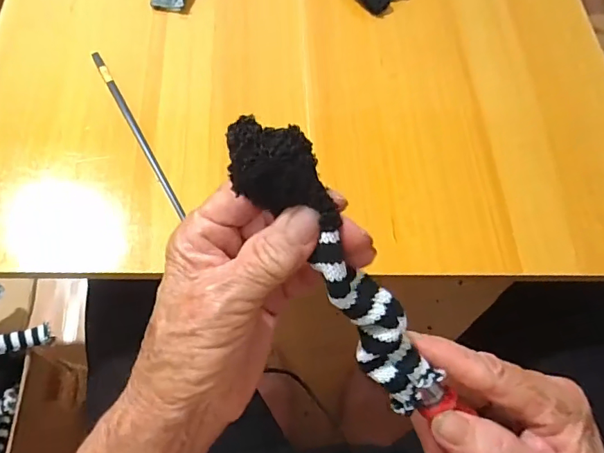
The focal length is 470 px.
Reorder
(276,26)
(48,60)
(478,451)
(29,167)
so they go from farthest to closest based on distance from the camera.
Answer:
1. (276,26)
2. (48,60)
3. (29,167)
4. (478,451)

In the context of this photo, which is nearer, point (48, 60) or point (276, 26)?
point (48, 60)

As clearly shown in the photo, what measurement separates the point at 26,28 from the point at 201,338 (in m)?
0.402

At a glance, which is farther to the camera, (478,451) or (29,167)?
(29,167)

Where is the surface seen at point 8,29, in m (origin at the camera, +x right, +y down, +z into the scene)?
(-0.280, -0.188, 0.429)

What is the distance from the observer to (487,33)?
0.494m

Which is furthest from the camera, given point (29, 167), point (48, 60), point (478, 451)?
point (48, 60)

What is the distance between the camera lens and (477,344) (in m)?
0.616

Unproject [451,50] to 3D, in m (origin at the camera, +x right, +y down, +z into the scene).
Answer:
(0.146, -0.172, 0.478)

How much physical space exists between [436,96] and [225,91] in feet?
0.634

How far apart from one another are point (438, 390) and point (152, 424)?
5.44 inches

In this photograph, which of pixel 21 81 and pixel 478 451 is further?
pixel 21 81

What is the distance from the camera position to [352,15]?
483mm

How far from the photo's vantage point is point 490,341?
0.609 metres

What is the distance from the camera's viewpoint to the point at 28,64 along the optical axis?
1.350 ft

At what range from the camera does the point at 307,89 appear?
437mm

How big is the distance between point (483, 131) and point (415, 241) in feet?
0.427

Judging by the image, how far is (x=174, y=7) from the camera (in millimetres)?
463

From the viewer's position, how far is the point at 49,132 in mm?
389

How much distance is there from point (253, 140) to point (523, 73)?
1.242 ft

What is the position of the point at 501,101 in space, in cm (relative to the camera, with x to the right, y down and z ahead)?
(18.1, -11.4, 44.9)

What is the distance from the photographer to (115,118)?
1.317 feet

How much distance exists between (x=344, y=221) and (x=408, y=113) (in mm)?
263
